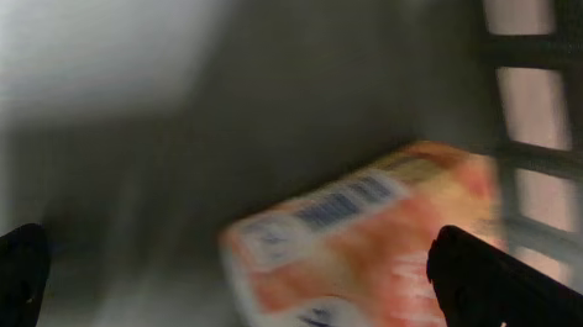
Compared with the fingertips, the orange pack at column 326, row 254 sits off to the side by 0.9in right.
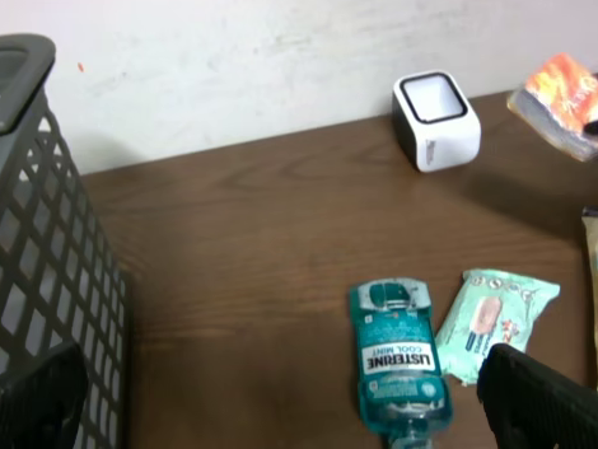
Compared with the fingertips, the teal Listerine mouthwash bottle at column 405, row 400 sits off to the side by 3.8in right.
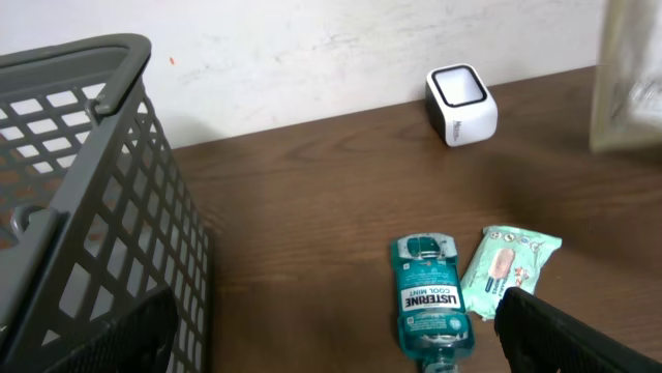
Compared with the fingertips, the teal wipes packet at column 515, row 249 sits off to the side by 8.0in right.
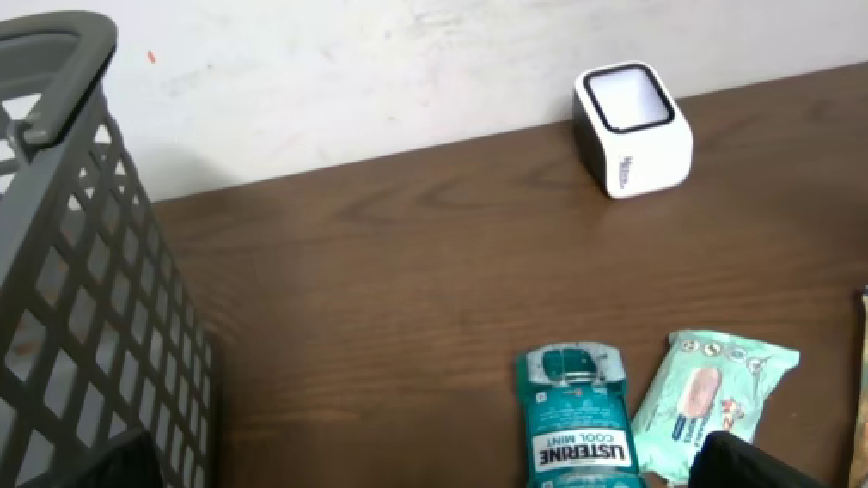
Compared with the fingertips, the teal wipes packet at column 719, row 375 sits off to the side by 7.9in right.
